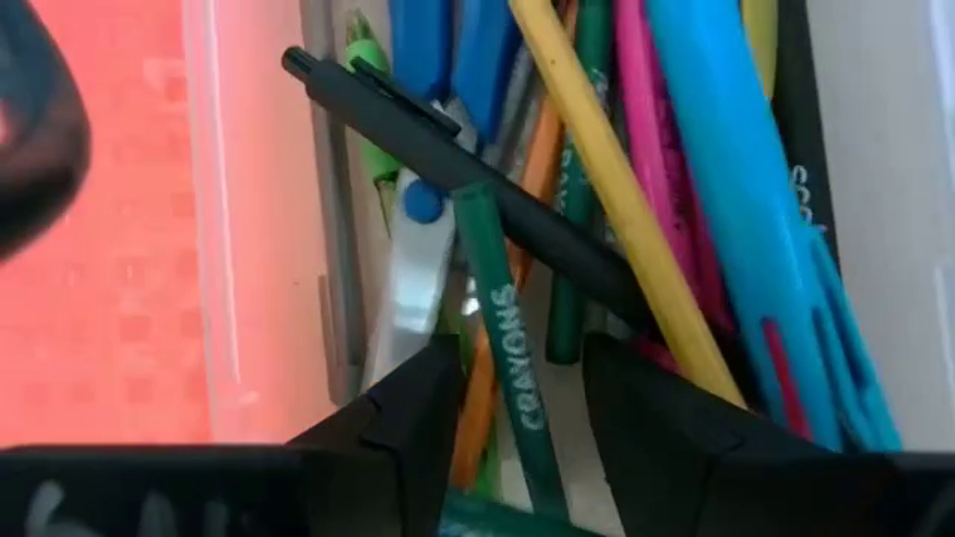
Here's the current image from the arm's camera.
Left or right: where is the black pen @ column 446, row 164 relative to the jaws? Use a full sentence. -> In this image, the black pen @ column 446, row 164 sits on the gripper's left.
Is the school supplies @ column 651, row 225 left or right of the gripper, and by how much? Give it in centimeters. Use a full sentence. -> To line the gripper up with the school supplies @ column 651, row 225, it needs to move 2.0 cm to the right.
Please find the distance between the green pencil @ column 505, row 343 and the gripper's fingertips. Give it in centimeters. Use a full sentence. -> Right now, the green pencil @ column 505, row 343 is 1.7 cm from the gripper tips.
